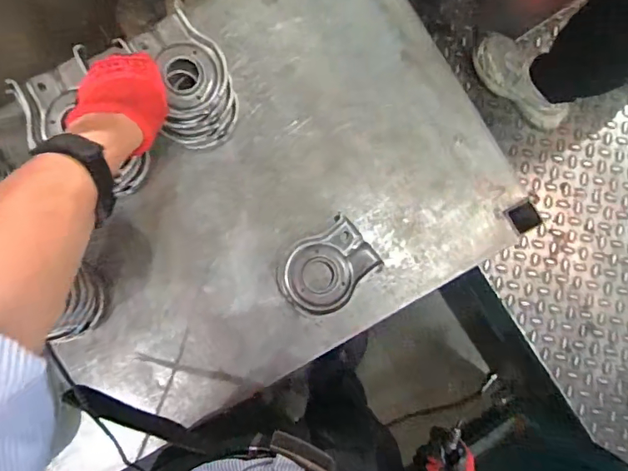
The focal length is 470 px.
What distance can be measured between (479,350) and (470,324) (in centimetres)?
7.5

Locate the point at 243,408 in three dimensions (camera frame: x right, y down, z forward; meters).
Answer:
(-0.188, 0.462, 1.261)

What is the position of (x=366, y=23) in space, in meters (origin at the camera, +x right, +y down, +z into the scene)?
(0.073, -0.292, 0.649)

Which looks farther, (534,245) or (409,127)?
(534,245)

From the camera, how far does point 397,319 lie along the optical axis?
1393 millimetres

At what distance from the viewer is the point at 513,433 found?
1247 mm

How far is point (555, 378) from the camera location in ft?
3.405

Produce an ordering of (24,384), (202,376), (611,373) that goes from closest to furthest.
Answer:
(24,384) → (202,376) → (611,373)

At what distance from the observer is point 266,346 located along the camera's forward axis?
0.616 metres

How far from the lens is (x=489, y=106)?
110.5 centimetres

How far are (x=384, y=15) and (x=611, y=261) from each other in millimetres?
785

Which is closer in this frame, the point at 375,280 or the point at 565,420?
the point at 375,280

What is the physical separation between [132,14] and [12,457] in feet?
4.224

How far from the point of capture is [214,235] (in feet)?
2.095

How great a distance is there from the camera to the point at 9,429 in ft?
0.756

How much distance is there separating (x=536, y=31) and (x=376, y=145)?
747 millimetres

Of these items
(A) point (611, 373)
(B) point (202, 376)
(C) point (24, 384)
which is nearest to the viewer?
(C) point (24, 384)

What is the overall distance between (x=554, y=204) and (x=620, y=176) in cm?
16.1

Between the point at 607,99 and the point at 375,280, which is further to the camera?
the point at 607,99

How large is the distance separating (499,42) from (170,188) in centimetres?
82.3

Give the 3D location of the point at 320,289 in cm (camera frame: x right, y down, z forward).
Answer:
(0.8, 6.9, 60.4)

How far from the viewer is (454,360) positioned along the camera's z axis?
134.6 cm

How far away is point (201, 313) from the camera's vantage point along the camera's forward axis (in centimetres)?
62.9
